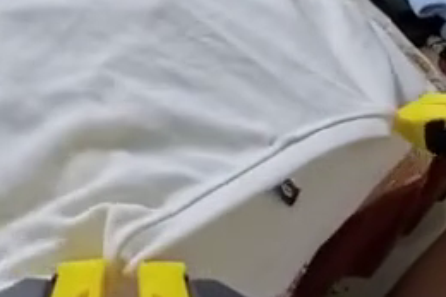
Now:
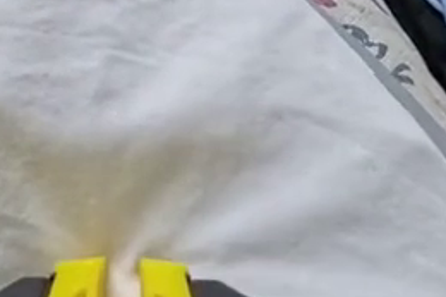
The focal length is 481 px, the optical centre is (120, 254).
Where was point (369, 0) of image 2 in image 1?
out of view
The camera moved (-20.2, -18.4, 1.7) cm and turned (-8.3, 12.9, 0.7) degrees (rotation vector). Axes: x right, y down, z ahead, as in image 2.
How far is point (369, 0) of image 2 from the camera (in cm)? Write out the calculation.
Same point in image 1: out of view, so can't triangulate
Depth by eye: about 55.8 cm
